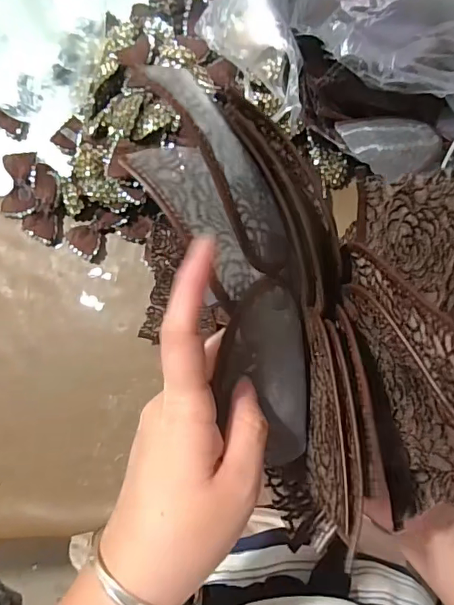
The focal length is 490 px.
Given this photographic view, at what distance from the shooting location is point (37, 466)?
0.660 m

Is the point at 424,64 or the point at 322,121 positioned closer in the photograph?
the point at 424,64

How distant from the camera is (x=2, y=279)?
681mm

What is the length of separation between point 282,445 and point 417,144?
46.2cm

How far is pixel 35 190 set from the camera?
683 mm

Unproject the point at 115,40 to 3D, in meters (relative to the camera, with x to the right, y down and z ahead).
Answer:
(-0.146, -0.347, 0.663)

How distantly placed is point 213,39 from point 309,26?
0.126 m

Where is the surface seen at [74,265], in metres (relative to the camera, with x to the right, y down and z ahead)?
(-0.207, -0.050, 0.685)

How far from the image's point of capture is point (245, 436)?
23.2cm

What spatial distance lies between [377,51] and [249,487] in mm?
430

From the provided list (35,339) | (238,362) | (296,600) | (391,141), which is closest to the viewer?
(238,362)

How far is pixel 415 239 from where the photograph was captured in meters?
0.262

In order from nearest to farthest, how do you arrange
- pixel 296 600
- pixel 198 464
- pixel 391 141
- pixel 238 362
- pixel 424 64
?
pixel 198 464
pixel 238 362
pixel 296 600
pixel 424 64
pixel 391 141

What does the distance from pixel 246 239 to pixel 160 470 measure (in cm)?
11.8

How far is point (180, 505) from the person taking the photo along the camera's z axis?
21.2cm

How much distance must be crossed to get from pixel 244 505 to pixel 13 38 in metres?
0.735

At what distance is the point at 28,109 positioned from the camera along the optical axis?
697 millimetres

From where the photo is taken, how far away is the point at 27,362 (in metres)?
0.680

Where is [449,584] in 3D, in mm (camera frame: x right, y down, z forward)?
(138, 174, 295)

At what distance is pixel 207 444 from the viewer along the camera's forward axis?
0.723ft

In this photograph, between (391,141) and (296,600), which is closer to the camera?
(296,600)

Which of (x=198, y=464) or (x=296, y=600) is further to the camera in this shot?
(x=296, y=600)

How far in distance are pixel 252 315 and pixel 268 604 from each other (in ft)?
0.650
